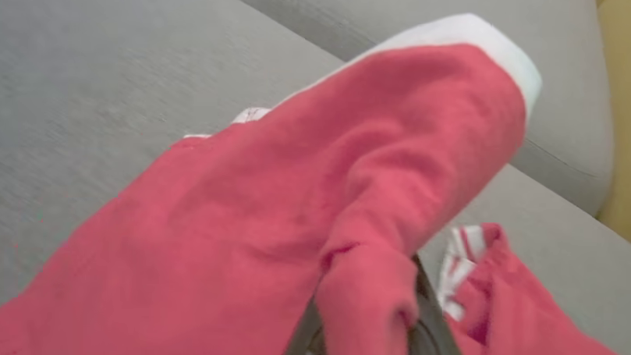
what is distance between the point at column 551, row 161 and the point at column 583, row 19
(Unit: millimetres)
500 millimetres

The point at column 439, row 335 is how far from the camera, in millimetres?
64 millimetres

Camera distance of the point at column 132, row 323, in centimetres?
12.1 centimetres

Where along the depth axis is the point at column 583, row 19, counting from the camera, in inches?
29.0 inches

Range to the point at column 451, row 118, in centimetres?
8.6 centimetres

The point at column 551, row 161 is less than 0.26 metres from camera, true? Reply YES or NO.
NO

